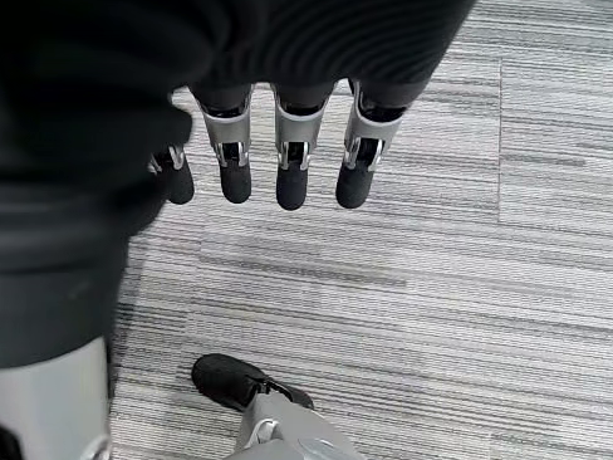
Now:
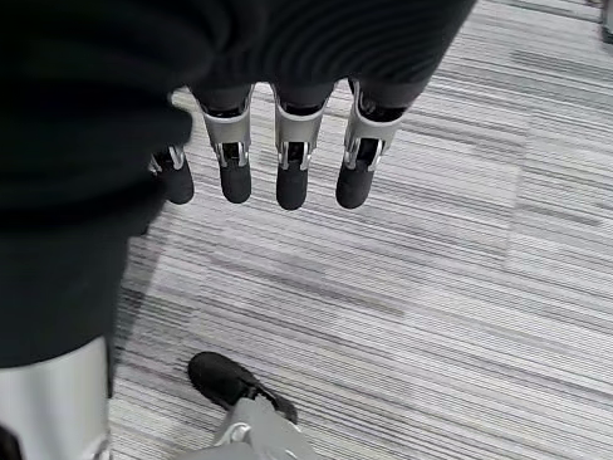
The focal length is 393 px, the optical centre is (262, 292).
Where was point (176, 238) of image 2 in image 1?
[158, 241]
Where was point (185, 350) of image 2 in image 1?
[185, 356]
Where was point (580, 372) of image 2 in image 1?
[588, 313]
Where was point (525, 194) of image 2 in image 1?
[508, 144]
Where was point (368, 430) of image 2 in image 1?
[388, 407]
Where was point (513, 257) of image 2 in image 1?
[505, 209]
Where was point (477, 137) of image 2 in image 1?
[452, 94]
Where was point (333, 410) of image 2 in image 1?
[348, 392]
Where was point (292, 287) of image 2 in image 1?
[287, 273]
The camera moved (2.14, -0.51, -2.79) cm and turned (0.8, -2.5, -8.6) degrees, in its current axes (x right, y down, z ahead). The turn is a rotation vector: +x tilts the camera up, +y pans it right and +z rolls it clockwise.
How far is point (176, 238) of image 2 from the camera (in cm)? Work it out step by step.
Match in image 1: (158, 241)
Lens distortion: small
Corrected for the turn = (158, 241) rotated by (-0.8, 2.5, 8.6) degrees = (185, 234)
Disparity in x = 185 - 176 = 9 px, too small to triangulate
Depth by eye: about 67.5 cm
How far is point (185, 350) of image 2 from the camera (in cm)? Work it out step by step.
Match in image 1: (185, 356)
Lens distortion: small
Corrected for the turn = (185, 356) rotated by (-0.8, 2.5, 8.6) degrees = (193, 350)
Disparity in x = 193 - 185 = 8 px, too small to triangulate
Depth by eye: about 62.9 cm
